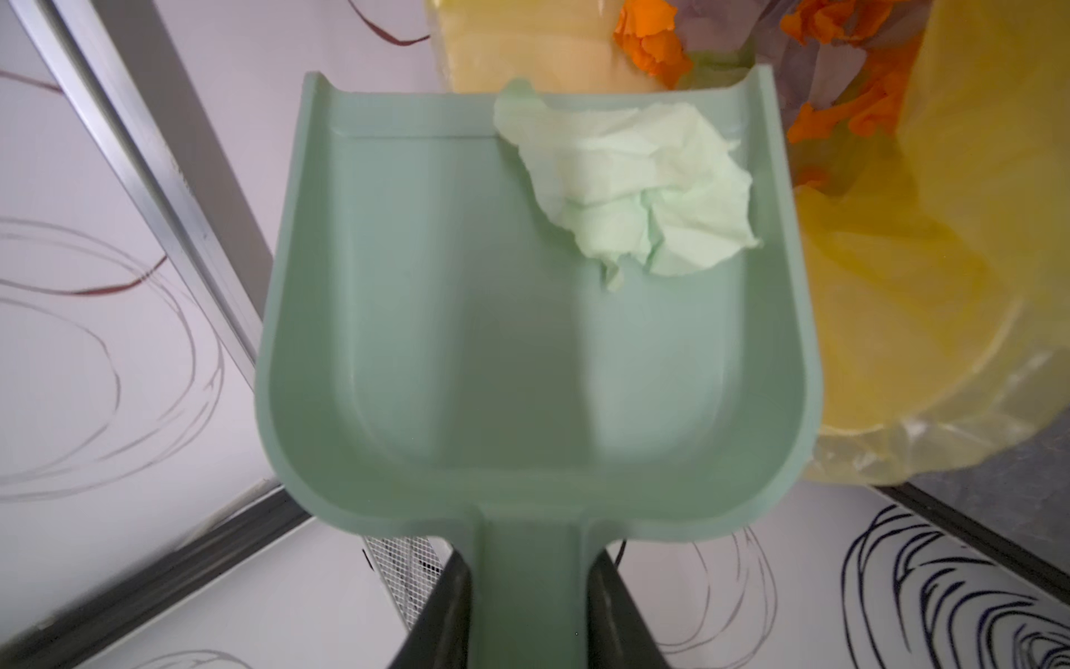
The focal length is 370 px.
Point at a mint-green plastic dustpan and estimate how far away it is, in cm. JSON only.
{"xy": [525, 414], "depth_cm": 11.8}
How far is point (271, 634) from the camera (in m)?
0.323
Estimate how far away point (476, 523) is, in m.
0.081
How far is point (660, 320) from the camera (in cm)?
11.9
